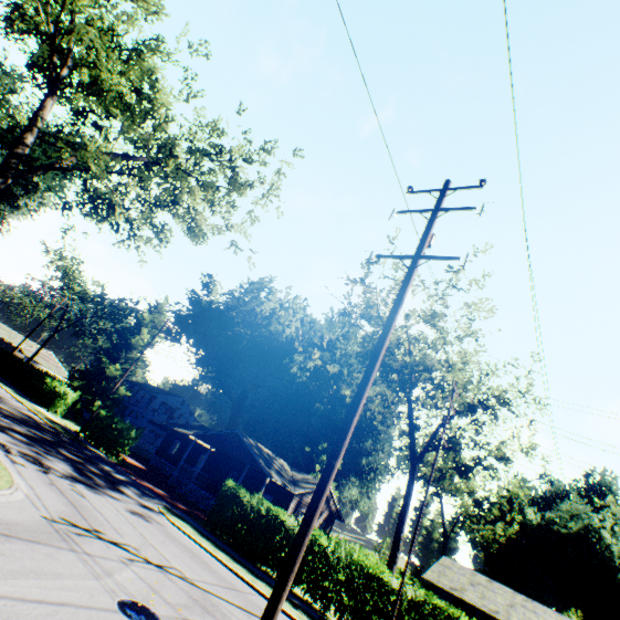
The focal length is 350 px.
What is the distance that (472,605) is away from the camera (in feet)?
81.8

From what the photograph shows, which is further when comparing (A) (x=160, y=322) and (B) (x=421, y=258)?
(A) (x=160, y=322)

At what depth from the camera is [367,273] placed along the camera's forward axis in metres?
33.6

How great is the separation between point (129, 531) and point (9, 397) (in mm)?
27829

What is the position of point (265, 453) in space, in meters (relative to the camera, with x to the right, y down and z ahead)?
(-4.25, 13.97, 35.07)

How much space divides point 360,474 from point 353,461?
3242mm

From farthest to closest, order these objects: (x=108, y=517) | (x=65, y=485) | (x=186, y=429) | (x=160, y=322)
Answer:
(x=160, y=322) > (x=186, y=429) > (x=65, y=485) > (x=108, y=517)

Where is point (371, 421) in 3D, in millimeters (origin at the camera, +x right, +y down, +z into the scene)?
(10957, 19556, 62528)

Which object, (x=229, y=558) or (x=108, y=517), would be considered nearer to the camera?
(x=108, y=517)

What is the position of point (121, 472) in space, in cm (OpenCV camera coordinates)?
(-1314, 1131, 2540)

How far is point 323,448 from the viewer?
2203 inches

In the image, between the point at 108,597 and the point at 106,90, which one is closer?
the point at 108,597

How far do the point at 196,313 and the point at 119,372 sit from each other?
2616 centimetres

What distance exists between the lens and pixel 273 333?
6542 cm

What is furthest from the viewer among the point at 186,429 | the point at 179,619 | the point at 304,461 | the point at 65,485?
the point at 304,461

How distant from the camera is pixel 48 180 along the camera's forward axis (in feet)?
134

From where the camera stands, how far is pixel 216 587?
42.8ft

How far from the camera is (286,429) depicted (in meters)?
60.0

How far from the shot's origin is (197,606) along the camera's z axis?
10.6 m

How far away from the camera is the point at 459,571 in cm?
2963

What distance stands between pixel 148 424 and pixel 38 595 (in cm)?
4493

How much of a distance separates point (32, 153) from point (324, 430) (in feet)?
176

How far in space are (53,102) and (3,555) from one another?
16359 mm
